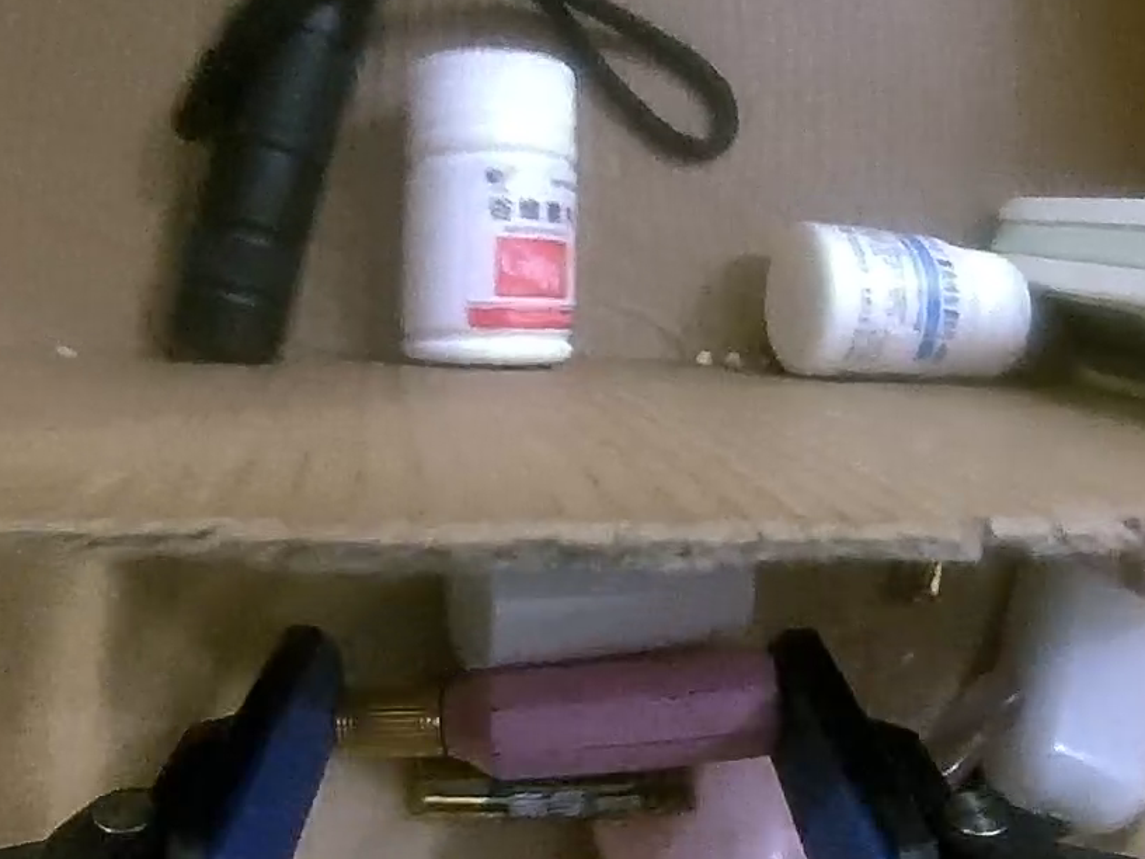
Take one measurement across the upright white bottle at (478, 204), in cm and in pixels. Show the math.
True span ≈ 2.6 cm
Opposite edges: (403, 203), (576, 207)
Span in the image = √((576 - 403)² + (207 - 203)²) = 173 px
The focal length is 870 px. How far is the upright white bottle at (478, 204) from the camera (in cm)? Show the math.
Depth = focal length × true span / span in the image = 870 × 2.6 / 173 = 13.1 cm
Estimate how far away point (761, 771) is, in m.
0.128
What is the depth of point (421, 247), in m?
0.126
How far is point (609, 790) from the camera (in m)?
0.121
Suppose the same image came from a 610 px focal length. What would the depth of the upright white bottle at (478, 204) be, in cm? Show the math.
Depth = focal length × true span / span in the image = 610 × 2.6 / 173 = 9.2 cm
